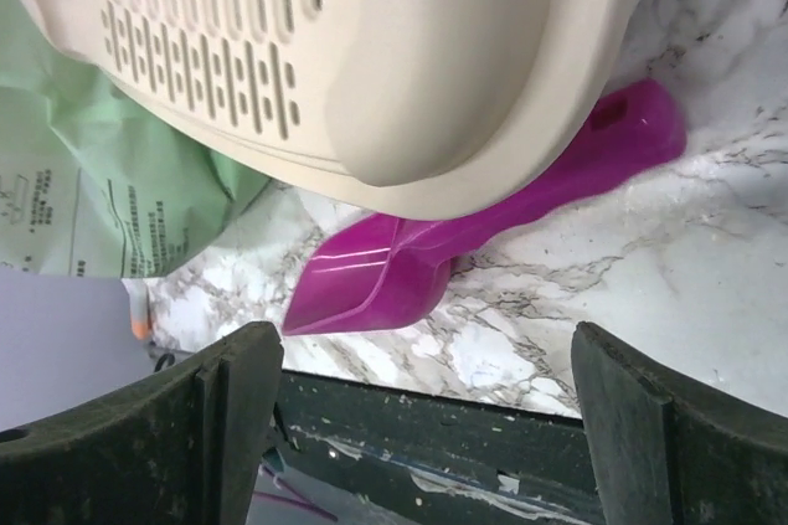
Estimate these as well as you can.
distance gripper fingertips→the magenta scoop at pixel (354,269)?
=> 133 millimeters
